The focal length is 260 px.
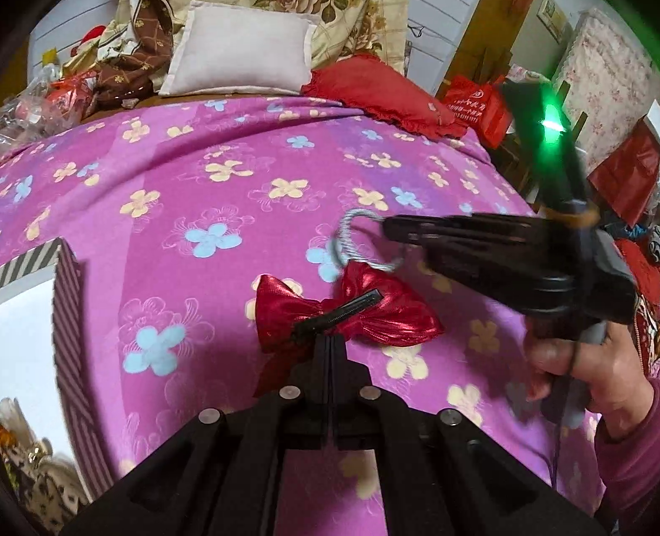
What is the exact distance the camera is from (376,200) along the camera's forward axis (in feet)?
0.883

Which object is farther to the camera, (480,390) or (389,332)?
(480,390)

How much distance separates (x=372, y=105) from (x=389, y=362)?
527 millimetres

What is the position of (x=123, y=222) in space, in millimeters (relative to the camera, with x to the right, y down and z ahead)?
(-177, -41, 167)

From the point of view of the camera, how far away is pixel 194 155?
24.2 centimetres

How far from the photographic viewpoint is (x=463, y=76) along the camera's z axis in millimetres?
831

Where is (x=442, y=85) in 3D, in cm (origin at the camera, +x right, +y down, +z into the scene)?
(52.2, -85.9, 90.0)

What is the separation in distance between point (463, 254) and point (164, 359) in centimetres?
17.0

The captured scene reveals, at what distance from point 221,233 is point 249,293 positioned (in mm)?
60

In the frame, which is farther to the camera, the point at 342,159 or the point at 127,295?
the point at 342,159

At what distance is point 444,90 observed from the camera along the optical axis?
0.910 meters

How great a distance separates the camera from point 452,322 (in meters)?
0.193

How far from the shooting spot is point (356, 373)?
0.091 meters

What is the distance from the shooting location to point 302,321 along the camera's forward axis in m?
0.125

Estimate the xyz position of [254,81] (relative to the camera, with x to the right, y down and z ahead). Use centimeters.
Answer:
(-19.0, -46.8, 50.1)

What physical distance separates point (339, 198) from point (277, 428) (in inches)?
8.83

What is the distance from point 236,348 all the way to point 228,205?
0.417 ft

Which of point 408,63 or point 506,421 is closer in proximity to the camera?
point 506,421

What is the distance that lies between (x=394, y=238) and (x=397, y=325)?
77 millimetres

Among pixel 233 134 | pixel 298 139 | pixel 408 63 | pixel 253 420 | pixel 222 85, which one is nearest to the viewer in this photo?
pixel 253 420

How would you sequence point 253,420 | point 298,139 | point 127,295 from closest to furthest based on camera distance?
1. point 253,420
2. point 127,295
3. point 298,139

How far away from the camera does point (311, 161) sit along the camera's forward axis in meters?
0.286

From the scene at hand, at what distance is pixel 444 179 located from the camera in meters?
0.366
